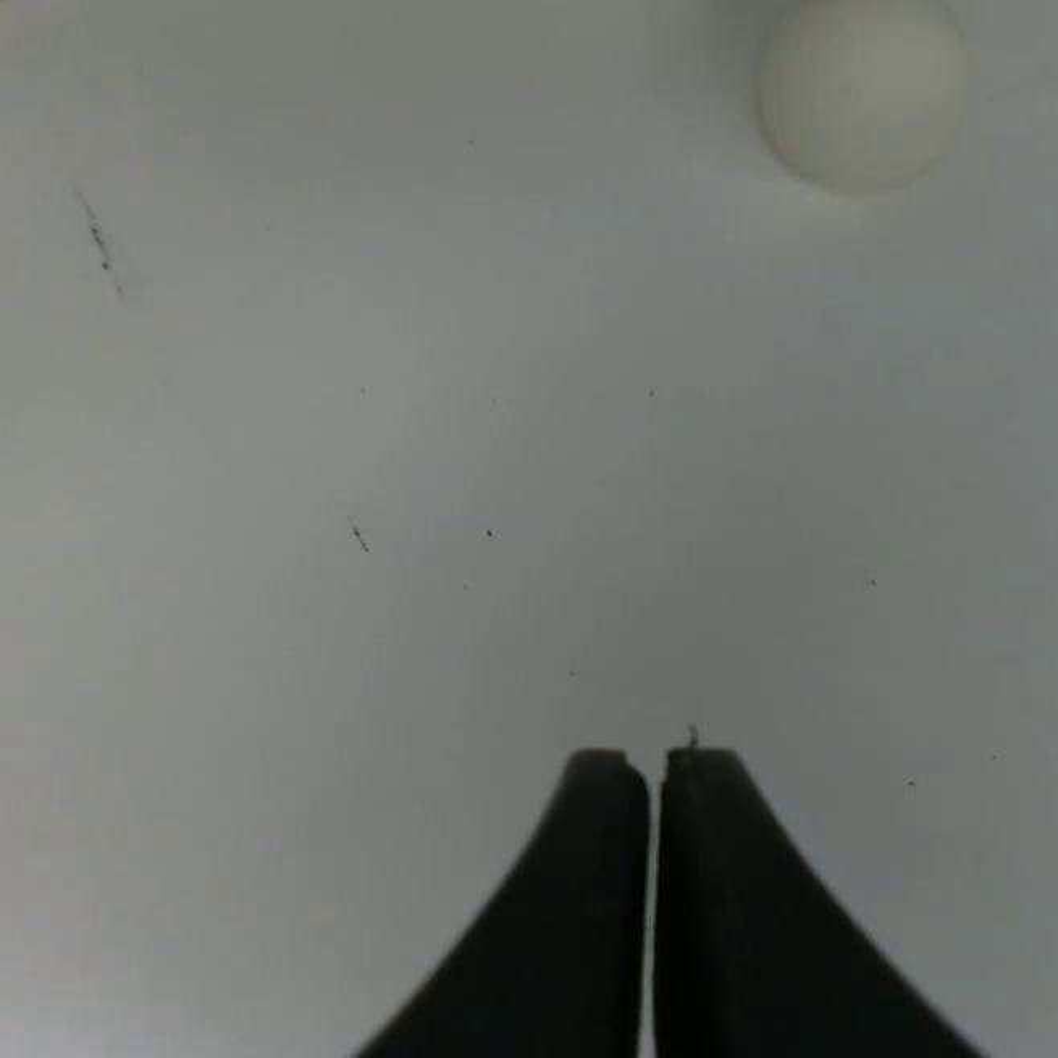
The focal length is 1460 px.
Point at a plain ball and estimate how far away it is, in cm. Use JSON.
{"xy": [863, 79], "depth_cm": 26.7}
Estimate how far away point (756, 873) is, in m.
0.09
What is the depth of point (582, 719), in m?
0.26
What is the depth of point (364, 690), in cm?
25.3
